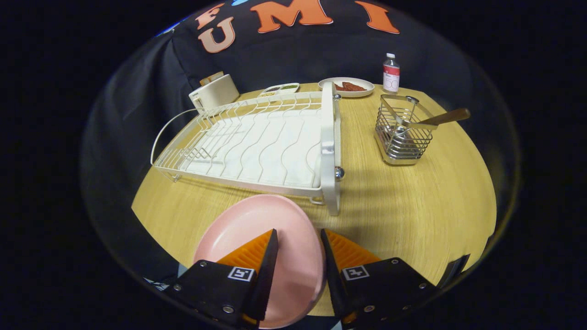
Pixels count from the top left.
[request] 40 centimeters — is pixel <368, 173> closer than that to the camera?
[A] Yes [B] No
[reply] A
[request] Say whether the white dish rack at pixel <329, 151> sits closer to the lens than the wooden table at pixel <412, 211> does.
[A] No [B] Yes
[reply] B
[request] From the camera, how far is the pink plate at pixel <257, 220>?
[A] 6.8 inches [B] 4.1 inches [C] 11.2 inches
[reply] A
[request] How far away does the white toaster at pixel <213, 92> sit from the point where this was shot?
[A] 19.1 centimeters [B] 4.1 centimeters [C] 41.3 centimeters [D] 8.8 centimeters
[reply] C
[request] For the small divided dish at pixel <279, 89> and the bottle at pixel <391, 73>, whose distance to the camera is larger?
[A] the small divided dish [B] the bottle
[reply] A
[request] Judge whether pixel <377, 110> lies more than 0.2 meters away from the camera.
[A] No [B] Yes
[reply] B
